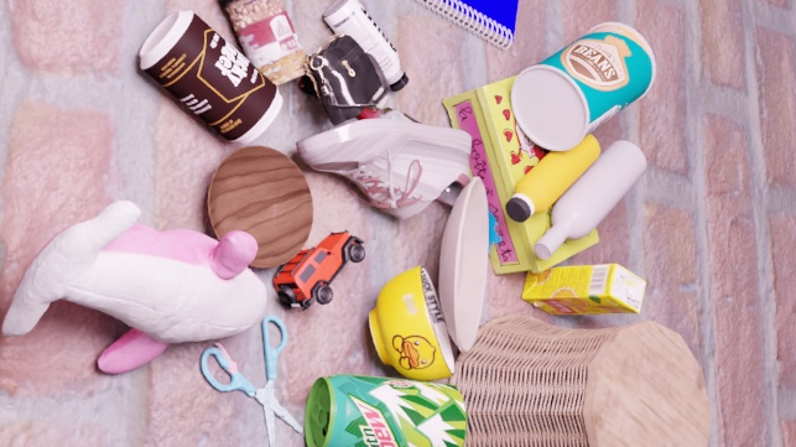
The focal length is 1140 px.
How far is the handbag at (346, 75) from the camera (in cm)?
115.0
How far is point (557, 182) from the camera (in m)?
1.238
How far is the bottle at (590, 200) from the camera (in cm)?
128.6
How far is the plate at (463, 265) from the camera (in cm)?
121.7
